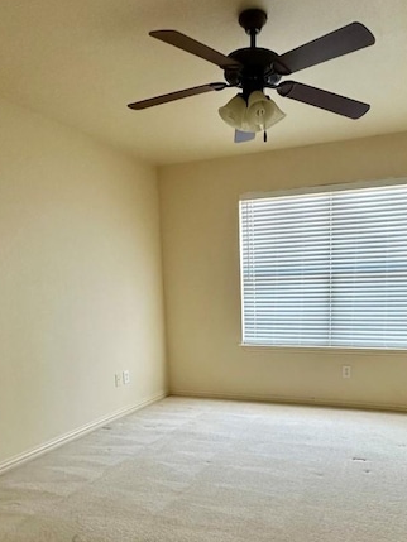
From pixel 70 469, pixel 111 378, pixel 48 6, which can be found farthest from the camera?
pixel 111 378

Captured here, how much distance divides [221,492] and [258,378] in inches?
82.7

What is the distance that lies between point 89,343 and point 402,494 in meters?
2.71

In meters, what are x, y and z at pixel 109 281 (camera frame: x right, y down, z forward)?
(-0.83, 0.15, 4.06)

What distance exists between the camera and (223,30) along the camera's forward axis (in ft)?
7.89

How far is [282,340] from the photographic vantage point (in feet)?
14.2

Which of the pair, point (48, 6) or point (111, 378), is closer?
point (48, 6)

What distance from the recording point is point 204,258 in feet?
15.4

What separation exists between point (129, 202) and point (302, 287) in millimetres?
1851

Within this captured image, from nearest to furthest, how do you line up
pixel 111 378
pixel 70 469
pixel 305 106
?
pixel 70 469, pixel 305 106, pixel 111 378

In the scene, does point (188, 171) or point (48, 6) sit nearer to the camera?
point (48, 6)

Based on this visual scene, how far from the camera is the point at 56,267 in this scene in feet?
11.5

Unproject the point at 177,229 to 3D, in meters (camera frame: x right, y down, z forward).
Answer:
(-0.25, -0.36, 4.80)

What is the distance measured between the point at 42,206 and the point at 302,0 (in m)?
2.19

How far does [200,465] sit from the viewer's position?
2.72 metres

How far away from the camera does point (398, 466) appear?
2516 millimetres

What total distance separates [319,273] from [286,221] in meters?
0.60

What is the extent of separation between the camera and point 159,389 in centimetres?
468

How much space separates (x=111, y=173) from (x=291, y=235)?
1743 mm

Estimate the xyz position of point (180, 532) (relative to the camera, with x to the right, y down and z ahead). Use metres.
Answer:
(-0.12, 1.30, 1.93)

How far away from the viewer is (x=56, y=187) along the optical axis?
142 inches

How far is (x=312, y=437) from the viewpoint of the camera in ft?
10.3

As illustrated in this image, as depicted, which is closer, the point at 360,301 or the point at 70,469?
the point at 70,469
